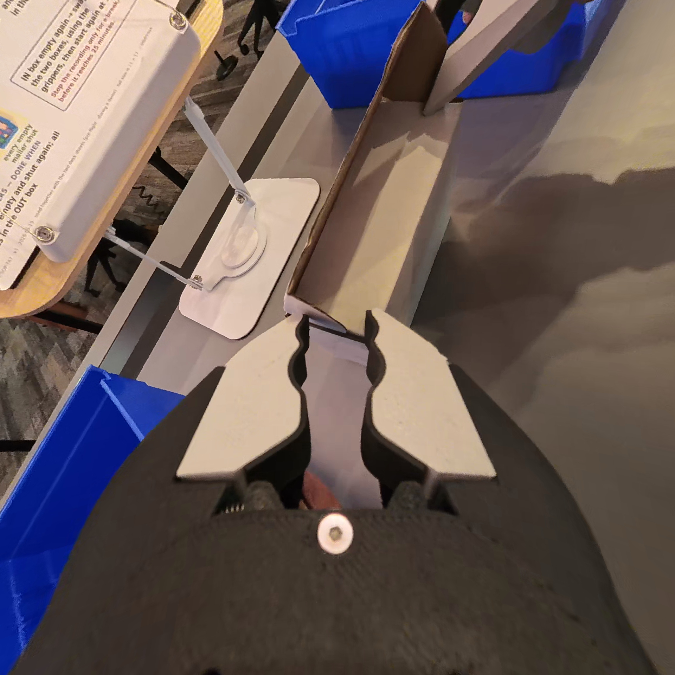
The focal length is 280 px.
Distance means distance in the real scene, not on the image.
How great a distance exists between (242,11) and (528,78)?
13.413 feet

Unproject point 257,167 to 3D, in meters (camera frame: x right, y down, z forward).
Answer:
(-0.124, -0.263, 0.438)

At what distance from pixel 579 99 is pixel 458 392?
311mm

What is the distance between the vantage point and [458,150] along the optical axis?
0.903ft

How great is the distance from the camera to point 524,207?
0.751ft

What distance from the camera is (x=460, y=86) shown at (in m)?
0.149

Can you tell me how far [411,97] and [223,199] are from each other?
14.95 inches

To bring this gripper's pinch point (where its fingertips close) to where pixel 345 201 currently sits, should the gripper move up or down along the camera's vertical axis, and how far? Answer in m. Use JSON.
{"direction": "up", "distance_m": 0.063}

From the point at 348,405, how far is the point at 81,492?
0.303 m

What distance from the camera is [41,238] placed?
0.646ft

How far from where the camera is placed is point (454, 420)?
0.074m

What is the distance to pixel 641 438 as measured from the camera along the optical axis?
159 millimetres

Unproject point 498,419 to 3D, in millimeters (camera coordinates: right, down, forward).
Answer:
(42, 22, 74)

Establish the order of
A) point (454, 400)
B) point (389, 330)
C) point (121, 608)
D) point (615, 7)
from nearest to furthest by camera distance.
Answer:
point (121, 608) < point (454, 400) < point (389, 330) < point (615, 7)

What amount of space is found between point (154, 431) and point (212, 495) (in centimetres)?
2.6

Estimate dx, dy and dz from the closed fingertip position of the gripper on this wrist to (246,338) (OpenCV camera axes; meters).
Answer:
(-0.107, 0.011, 0.189)

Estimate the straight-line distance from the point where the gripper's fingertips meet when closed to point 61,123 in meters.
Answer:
0.265

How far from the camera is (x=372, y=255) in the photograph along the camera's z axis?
0.149 meters

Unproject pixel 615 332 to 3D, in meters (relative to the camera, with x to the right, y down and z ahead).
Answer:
(0.175, -0.003, 0.178)

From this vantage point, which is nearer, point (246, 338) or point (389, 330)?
point (389, 330)

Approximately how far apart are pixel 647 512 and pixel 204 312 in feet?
1.413

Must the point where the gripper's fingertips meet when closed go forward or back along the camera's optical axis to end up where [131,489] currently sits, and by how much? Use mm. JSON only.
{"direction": "back", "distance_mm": 84}

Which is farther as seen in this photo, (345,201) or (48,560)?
(48,560)

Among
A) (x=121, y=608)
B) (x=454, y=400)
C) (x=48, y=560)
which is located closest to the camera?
(x=121, y=608)

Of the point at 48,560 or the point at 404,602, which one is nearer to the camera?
the point at 404,602

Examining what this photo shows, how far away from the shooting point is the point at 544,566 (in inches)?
1.91

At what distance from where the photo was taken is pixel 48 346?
2394mm
